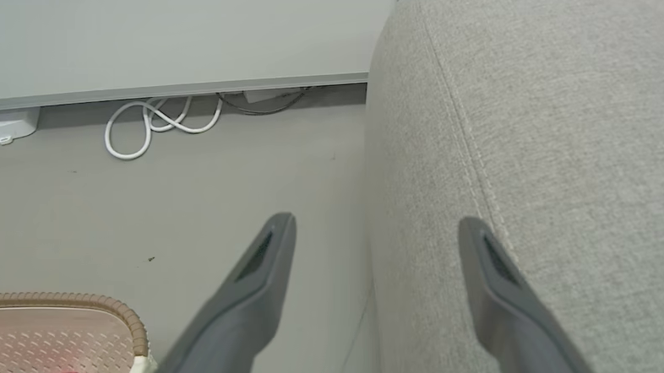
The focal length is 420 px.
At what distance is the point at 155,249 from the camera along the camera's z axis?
0.582 m

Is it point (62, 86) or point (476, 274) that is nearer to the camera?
point (476, 274)

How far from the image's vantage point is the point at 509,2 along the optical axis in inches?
10.68

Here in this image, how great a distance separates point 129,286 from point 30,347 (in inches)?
5.99

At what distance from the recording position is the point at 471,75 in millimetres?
231

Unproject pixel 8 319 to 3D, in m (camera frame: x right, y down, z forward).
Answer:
(-0.278, 0.115, 0.371)

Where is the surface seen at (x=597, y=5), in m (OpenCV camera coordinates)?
(0.169, -0.117, 0.246)

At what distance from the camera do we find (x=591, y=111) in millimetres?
180

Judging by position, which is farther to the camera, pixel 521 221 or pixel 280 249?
pixel 521 221

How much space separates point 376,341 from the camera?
46.6 centimetres

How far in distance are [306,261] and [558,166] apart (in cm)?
42.2

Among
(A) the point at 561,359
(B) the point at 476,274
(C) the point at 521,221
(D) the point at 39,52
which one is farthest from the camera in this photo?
(D) the point at 39,52

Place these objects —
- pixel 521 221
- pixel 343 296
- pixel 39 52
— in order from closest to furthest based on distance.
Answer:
pixel 521 221
pixel 343 296
pixel 39 52

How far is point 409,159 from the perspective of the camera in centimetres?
24.4

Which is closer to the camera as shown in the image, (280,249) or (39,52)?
(280,249)

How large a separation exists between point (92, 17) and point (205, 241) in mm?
366

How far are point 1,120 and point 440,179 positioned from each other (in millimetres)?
836

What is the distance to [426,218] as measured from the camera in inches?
8.08

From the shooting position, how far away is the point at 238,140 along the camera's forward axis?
0.737m

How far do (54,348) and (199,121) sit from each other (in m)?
0.463

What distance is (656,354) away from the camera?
11.0 centimetres

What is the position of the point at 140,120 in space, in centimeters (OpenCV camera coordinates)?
(-34.3, -11.9, 78.6)

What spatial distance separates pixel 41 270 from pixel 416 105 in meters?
0.560
